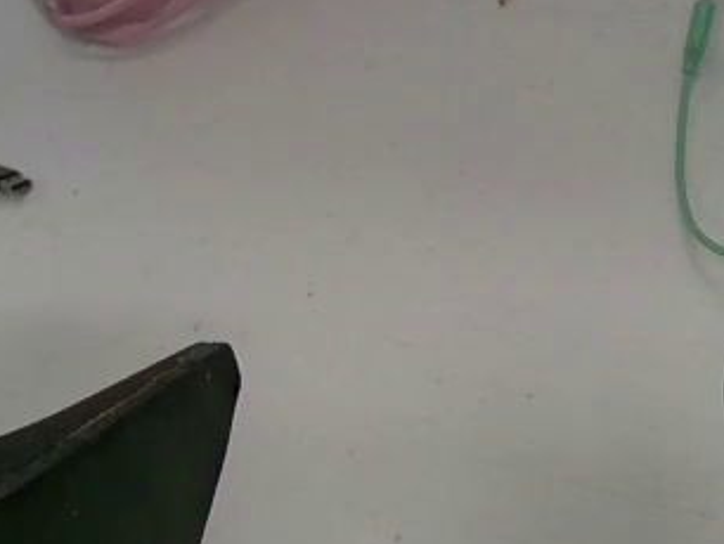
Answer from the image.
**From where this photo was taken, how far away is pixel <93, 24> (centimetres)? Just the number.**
52.8

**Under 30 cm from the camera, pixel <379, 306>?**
No

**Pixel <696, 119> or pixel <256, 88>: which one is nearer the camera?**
pixel <696, 119>

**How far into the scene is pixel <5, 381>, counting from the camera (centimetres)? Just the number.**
47.4

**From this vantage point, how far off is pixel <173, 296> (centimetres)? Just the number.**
45.2

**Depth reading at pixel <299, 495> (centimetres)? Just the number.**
37.7

